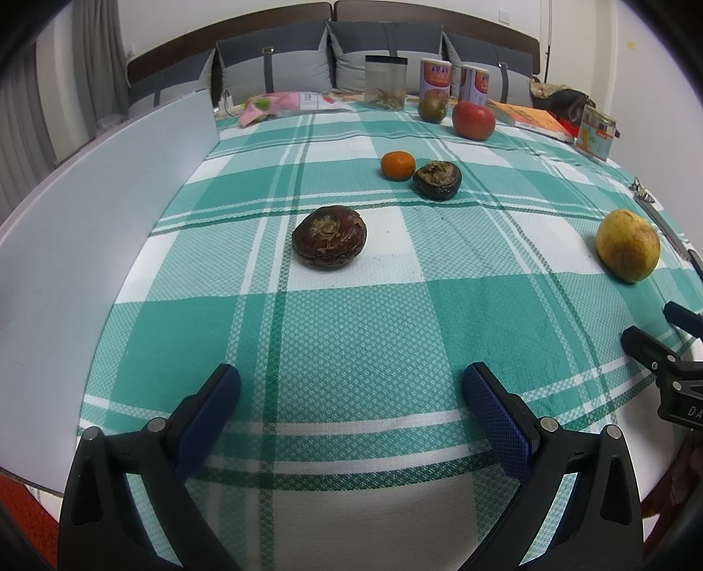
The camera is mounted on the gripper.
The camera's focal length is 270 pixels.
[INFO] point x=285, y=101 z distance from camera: 0.40 m
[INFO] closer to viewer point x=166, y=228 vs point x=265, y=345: point x=265, y=345
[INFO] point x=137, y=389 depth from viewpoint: 0.10 m
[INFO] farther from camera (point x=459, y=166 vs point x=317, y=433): point x=459, y=166
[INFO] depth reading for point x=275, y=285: 0.15 m
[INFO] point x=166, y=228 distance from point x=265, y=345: 0.16 m
